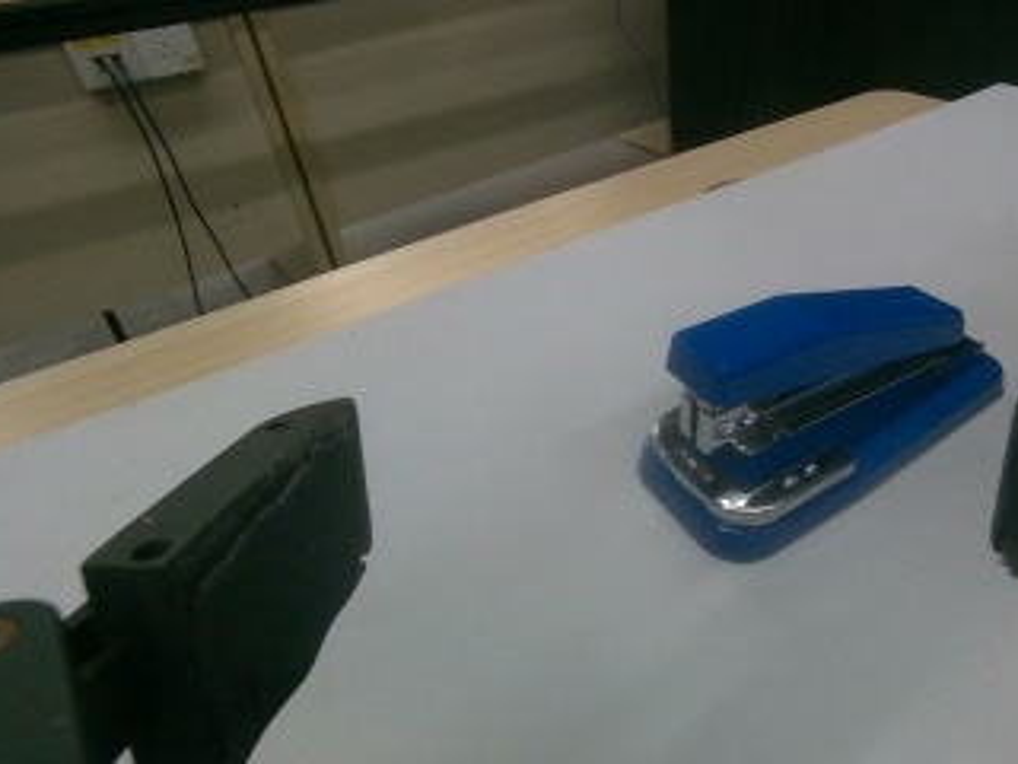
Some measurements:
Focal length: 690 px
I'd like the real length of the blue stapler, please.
116 millimetres
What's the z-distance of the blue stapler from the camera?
205 millimetres
